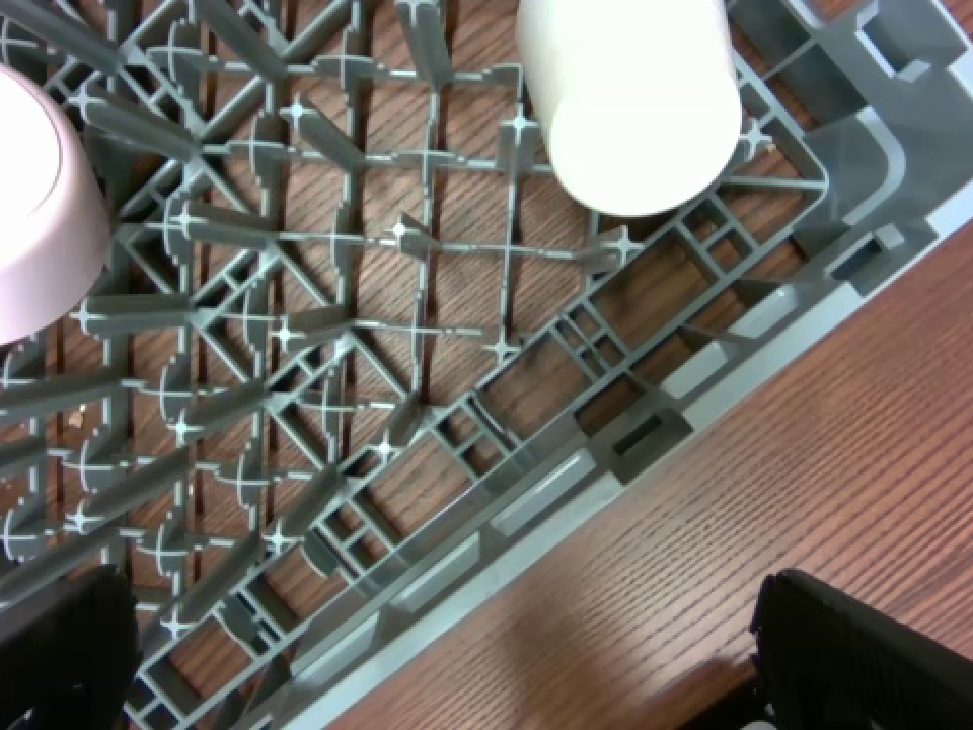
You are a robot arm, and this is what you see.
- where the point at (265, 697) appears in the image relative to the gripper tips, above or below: Below.
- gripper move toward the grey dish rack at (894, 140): 16 cm right / 5 cm up / 18 cm forward.
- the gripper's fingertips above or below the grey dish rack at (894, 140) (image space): Below.
